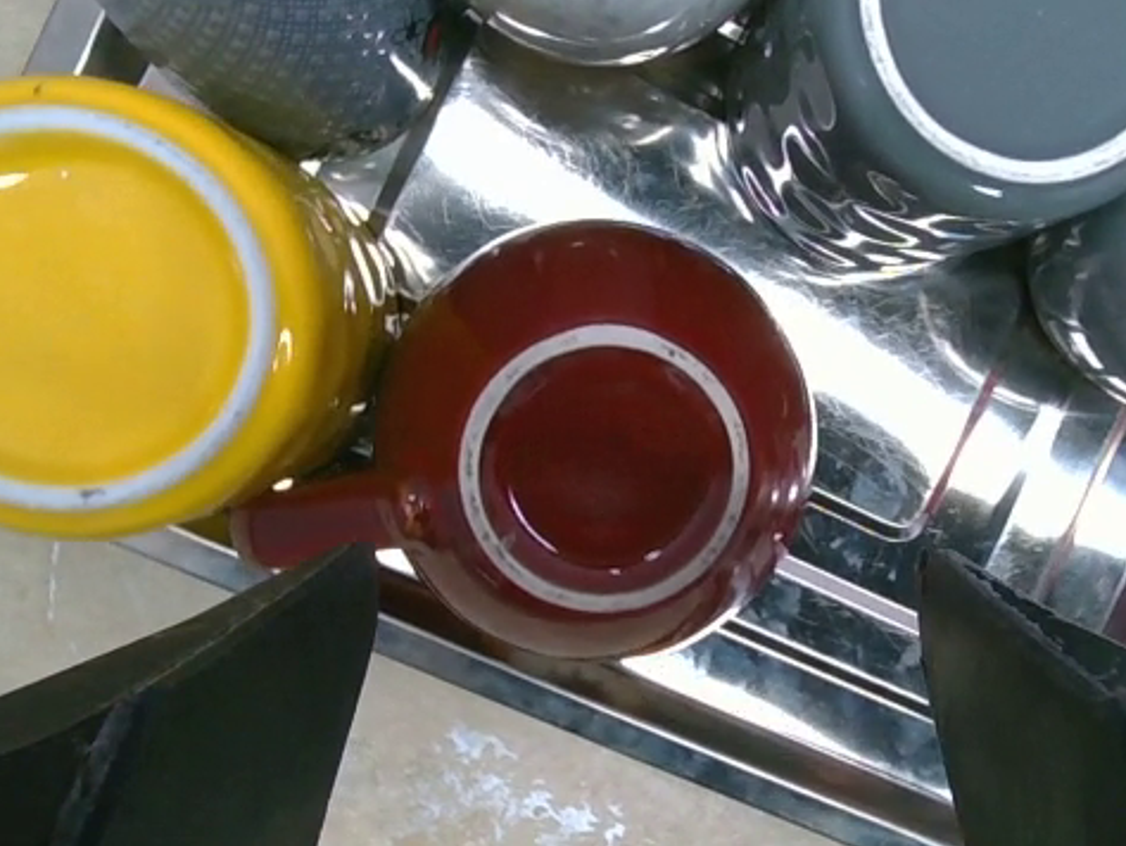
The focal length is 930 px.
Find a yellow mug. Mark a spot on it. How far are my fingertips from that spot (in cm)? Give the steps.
Where the fingertips would meet: at (643, 569), depth ≈ 14.8 cm
Yellow mug: at (98, 302), depth ≈ 15.9 cm
Ahead = object depth − fingertip depth = 15.9 − 14.8 = 1.1 cm
Right of the fingertips ≈ -9.5 cm
Down from the fingertips ≈ -4.4 cm
Distance = √(ahead² + right² + down²) = √(1.1² + (-9.5)² + (-4.4)²) = 10.5 cm
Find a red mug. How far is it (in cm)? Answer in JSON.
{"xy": [597, 445], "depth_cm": 17.6}
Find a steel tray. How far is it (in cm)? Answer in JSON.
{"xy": [965, 528], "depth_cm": 27.5}
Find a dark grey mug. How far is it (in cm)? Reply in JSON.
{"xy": [1025, 5], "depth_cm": 17.4}
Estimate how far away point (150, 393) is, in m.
0.16
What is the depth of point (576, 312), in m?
0.18
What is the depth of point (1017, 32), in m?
0.17
